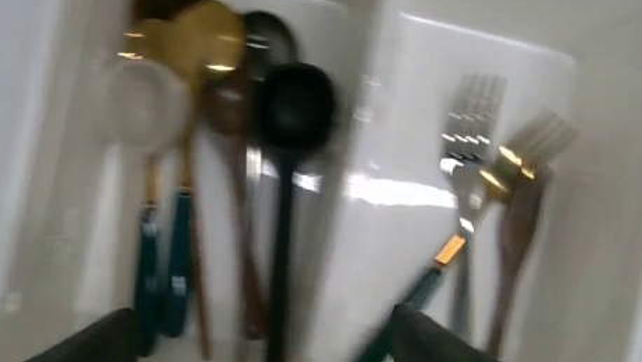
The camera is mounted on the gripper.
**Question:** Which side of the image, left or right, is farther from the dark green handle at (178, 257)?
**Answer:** right

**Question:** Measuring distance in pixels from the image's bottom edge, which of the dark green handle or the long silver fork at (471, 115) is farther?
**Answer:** the long silver fork

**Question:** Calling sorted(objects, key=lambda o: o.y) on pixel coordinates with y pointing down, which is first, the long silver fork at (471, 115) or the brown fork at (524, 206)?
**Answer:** the long silver fork

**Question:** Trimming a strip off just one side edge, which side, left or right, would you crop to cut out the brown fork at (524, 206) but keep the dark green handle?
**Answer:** right

